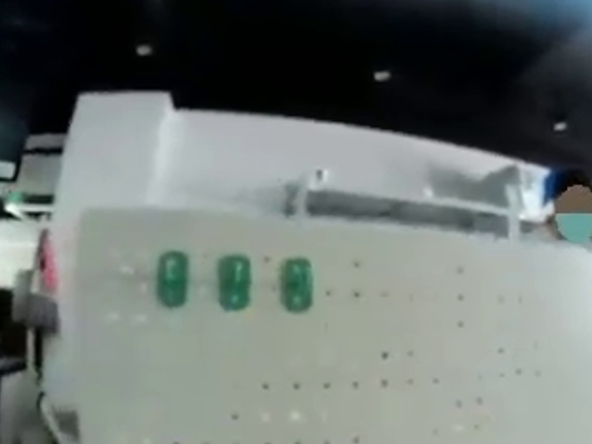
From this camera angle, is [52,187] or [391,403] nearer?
[391,403]

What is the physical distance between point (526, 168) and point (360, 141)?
4.430ft

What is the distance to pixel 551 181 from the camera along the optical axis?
2.960 meters

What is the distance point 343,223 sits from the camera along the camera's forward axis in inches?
13.82

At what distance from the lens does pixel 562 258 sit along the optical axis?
0.387 meters

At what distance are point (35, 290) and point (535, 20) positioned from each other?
136.16 inches

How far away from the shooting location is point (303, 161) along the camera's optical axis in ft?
9.610

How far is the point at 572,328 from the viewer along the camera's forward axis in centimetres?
36.9

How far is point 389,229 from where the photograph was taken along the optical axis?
1.172 ft

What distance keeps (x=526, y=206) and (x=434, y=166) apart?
2.570 feet

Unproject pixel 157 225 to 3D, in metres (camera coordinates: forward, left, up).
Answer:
(0.325, 0.117, 0.000)

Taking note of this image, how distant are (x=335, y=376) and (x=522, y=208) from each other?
9.342 ft

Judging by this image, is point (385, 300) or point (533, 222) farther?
point (533, 222)

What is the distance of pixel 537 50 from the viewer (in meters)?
2.162

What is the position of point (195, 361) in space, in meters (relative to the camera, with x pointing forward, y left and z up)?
(0.307, 0.085, -0.108)

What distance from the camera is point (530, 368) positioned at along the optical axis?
35.0 centimetres

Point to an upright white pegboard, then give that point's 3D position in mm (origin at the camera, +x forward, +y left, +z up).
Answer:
[375,391], at (322, -66, -146)

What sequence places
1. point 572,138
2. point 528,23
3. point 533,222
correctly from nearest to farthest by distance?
point 528,23 < point 533,222 < point 572,138
